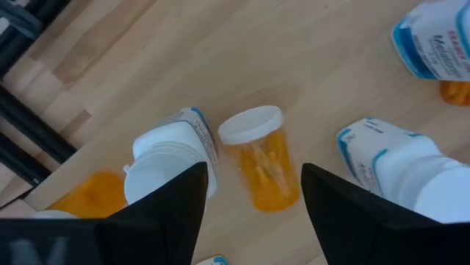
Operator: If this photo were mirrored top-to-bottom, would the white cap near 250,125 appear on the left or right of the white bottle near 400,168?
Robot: Left
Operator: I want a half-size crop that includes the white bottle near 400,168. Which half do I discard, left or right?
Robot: Left
